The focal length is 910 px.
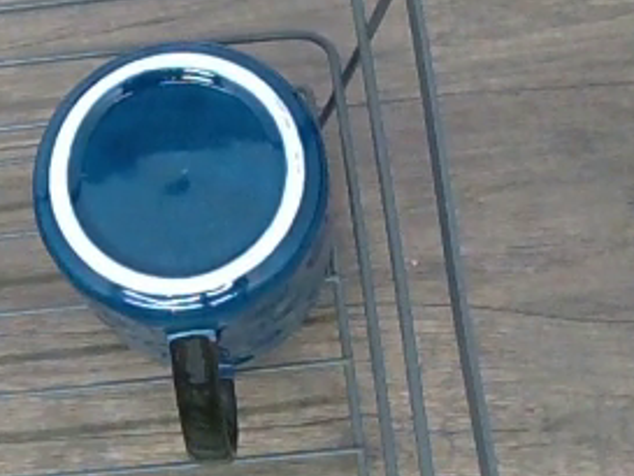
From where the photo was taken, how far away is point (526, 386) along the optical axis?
1.133 feet

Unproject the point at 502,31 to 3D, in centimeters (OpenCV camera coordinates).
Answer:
(7.4, -8.5, 38.9)

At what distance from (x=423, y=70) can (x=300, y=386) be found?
0.445 feet

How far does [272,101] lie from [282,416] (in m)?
0.132

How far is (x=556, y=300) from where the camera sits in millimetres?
356

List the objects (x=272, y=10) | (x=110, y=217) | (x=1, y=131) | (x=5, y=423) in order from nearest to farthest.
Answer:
(x=110, y=217), (x=5, y=423), (x=1, y=131), (x=272, y=10)

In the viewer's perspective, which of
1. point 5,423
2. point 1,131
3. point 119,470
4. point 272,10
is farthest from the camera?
point 272,10

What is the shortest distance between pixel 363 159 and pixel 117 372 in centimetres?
12.8

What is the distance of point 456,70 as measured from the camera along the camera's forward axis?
15.04 inches

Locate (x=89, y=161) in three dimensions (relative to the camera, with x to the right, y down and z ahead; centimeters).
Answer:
(-6.3, -2.1, 24.7)

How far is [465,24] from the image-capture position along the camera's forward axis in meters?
0.389

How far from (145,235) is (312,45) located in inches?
6.53

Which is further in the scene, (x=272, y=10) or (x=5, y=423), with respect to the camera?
(x=272, y=10)

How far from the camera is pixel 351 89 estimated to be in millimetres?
377

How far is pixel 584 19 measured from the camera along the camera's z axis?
0.392 m

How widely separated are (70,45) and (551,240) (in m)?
0.209

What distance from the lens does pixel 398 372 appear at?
0.344m

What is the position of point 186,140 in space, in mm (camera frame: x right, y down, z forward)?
(-37, -27, 253)

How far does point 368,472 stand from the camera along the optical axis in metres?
0.332

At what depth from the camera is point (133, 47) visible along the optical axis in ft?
1.235

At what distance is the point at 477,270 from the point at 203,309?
0.148 m

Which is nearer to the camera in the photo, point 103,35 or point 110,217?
point 110,217
